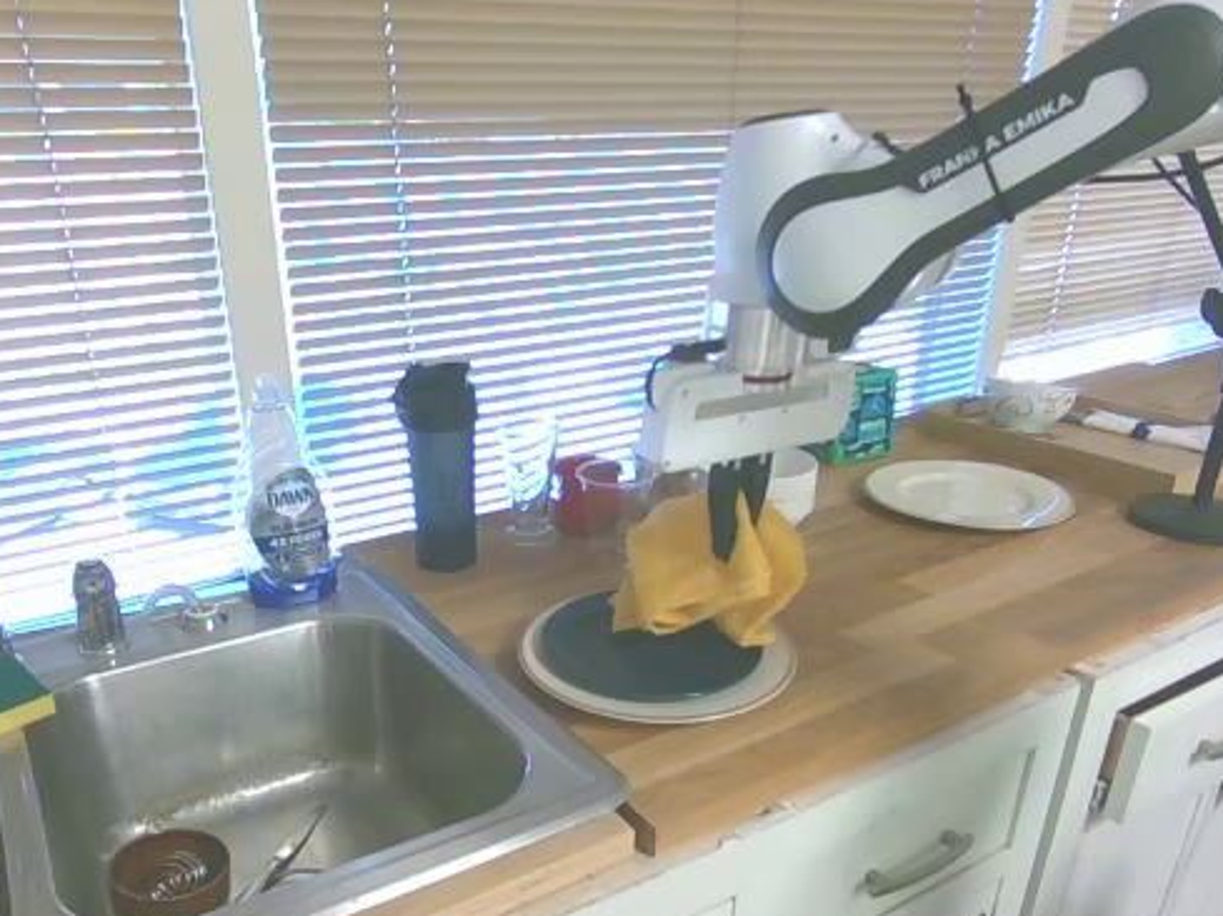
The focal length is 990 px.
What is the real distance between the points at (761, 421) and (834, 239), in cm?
21.7
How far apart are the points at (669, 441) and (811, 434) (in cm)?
15.1
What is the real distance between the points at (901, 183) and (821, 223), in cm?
4.8
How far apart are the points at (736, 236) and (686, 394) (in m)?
0.12
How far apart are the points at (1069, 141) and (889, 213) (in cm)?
9.5
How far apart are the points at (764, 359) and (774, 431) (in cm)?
8.1
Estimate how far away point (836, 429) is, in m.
0.85
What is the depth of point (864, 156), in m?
0.68
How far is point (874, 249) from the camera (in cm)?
59.6
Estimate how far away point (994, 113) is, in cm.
54.9
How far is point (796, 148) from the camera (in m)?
0.69
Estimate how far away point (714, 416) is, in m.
0.78
